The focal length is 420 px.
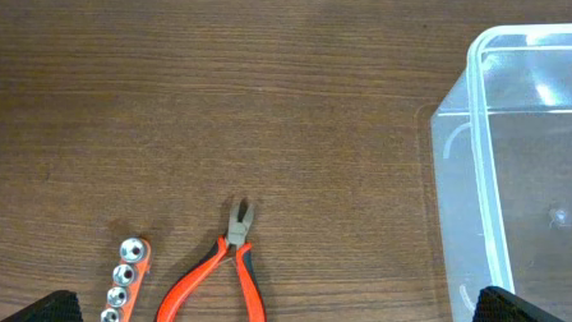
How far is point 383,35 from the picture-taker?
1.106 ft

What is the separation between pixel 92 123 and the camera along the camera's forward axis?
0.317 m

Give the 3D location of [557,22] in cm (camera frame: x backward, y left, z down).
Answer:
(-34.1, -22.2, -11.4)

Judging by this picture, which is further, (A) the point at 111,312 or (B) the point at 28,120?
(B) the point at 28,120

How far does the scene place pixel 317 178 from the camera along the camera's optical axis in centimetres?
30.4

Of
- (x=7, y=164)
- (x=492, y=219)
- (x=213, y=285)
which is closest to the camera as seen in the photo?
(x=492, y=219)

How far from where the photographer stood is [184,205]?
11.77 inches

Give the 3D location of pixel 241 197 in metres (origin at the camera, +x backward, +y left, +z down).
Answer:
(-0.301, 0.032, 0.026)

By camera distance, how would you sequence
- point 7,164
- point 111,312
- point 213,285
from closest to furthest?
point 111,312, point 213,285, point 7,164

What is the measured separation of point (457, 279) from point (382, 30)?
0.199m

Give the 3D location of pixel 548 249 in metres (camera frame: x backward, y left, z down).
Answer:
(-0.289, -0.183, 0.062)

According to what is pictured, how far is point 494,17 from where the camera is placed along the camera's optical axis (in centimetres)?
34.2

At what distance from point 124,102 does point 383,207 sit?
0.212 m

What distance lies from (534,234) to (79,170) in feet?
1.090

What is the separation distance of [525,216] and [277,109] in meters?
0.196

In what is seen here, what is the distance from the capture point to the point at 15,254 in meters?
0.289

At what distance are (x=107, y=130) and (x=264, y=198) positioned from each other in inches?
5.18

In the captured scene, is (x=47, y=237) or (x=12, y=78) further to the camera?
(x=12, y=78)

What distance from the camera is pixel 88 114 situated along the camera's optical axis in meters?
0.319

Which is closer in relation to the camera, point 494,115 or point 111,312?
point 111,312

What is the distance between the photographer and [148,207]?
0.299 meters

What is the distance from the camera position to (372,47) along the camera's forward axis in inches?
13.14

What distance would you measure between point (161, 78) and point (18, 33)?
0.427 feet
